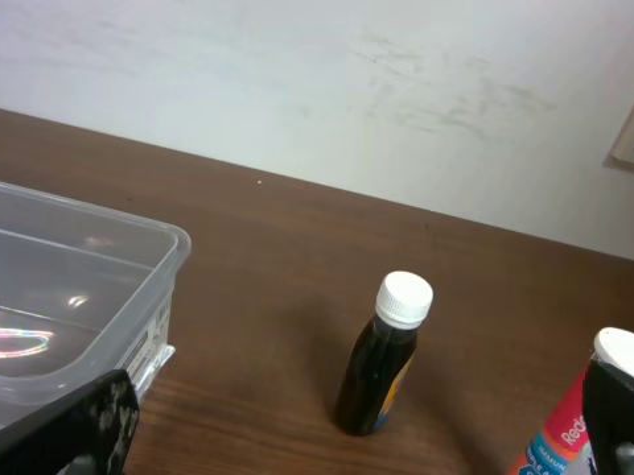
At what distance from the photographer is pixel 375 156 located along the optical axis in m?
0.619

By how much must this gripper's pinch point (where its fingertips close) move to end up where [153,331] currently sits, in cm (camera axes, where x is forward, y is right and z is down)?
(14.9, -9.6, 1.8)

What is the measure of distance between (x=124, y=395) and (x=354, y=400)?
0.205 metres

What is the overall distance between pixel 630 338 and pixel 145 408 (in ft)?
0.680

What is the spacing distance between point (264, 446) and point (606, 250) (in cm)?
62.4

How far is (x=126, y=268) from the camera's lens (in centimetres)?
28.8

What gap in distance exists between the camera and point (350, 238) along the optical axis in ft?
1.679

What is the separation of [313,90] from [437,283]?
312mm

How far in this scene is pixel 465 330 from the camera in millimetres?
400

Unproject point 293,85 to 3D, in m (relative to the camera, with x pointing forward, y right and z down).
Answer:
(0.587, -0.031, -0.209)

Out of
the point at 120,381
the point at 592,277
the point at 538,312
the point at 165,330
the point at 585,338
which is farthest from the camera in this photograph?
the point at 592,277

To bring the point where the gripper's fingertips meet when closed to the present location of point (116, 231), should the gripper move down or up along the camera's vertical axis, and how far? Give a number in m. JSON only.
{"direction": "up", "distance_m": 0.038}

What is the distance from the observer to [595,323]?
0.454 meters

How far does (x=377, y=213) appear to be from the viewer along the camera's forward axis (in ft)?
1.928

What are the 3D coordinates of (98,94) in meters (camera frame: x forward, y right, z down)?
(0.625, -0.310, -0.204)

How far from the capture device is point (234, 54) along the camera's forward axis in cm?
57.9

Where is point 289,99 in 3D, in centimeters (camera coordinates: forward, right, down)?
(59.6, -3.6, -19.1)

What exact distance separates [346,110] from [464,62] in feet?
0.544

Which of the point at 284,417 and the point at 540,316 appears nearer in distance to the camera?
the point at 284,417

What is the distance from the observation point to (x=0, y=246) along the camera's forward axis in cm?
29.9

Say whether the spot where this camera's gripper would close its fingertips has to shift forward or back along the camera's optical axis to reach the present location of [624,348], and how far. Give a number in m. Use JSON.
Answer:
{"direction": "forward", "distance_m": 0.090}

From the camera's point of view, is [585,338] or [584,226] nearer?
[585,338]

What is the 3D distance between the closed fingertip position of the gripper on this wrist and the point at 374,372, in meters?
0.168

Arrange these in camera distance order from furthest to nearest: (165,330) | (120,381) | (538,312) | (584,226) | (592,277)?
(584,226) → (592,277) → (538,312) → (165,330) → (120,381)

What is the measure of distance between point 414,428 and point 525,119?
0.457 m

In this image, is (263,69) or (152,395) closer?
(152,395)

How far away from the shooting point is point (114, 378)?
0.282 feet
